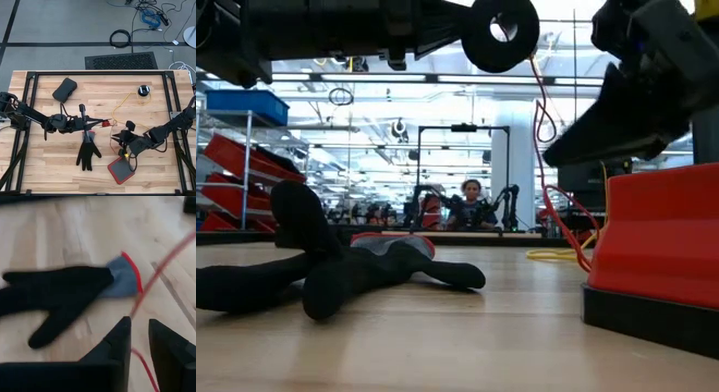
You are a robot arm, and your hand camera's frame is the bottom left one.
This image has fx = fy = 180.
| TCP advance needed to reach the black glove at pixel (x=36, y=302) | 0.109 metres |
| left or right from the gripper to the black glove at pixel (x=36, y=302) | Left |
